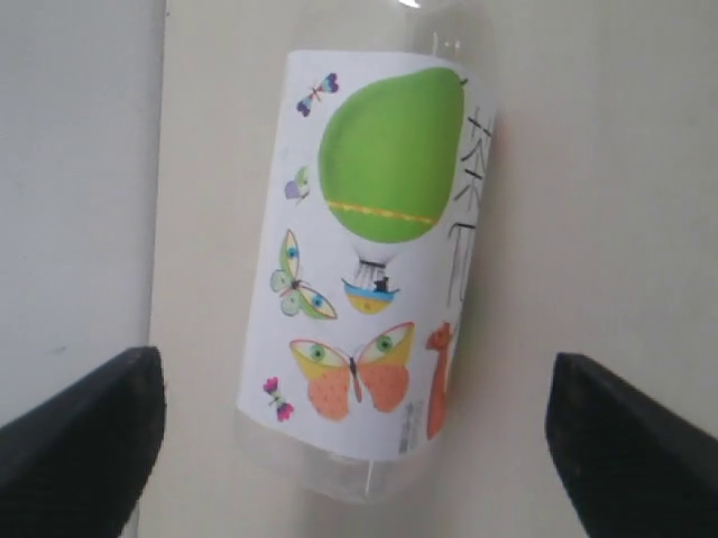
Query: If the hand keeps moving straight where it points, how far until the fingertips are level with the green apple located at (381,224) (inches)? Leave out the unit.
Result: 1.6
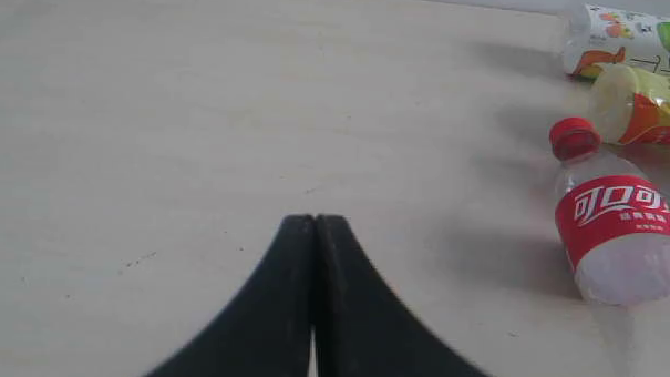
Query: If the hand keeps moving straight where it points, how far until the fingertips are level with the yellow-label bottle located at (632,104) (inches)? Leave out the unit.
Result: 11.5
